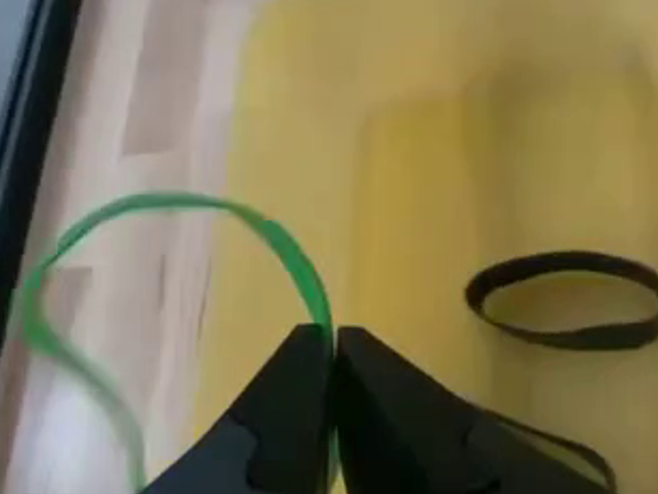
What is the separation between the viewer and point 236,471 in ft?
0.20

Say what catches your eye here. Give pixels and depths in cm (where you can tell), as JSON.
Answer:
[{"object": "green rubber band", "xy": [189, 212]}, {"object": "small yellow bin", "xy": [498, 144], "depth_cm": 24.4}]

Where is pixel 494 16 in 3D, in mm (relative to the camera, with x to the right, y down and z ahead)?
(52, -73, 223)

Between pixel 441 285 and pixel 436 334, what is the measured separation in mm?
17

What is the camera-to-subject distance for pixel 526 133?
0.24 meters

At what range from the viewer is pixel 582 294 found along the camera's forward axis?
0.22m

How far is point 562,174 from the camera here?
0.23m

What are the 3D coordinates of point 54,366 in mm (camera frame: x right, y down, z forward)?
(-123, 54, 300)

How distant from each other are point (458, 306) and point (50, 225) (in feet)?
0.68

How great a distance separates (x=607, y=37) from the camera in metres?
0.23

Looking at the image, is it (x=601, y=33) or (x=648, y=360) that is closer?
(x=648, y=360)

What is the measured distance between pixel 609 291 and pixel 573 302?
1.1cm

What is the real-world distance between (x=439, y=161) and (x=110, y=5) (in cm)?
22.4

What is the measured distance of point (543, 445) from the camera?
206 millimetres

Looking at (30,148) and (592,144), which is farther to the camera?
(30,148)

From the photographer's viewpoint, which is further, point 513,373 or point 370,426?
point 513,373

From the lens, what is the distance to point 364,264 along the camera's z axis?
0.25 m

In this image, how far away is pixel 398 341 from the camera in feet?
0.78
